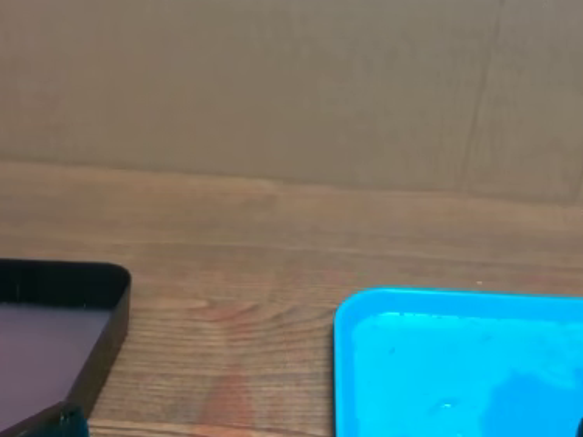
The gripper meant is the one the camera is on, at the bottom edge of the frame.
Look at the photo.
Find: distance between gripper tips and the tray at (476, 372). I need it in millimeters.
273 mm

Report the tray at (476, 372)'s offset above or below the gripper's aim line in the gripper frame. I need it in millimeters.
down 154 mm

